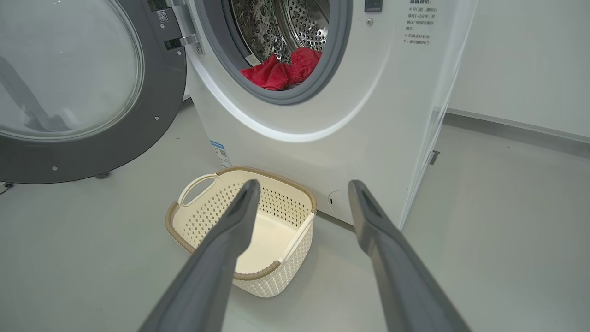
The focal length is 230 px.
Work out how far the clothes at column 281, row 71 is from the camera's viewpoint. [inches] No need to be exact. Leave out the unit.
20
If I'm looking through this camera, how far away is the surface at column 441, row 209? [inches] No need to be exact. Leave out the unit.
23
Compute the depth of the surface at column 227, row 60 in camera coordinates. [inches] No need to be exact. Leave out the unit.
19
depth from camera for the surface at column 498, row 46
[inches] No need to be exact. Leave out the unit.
24
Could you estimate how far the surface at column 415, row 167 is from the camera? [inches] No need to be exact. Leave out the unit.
15
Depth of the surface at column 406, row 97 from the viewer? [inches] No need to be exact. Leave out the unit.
12
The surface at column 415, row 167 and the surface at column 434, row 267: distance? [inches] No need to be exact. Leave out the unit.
9
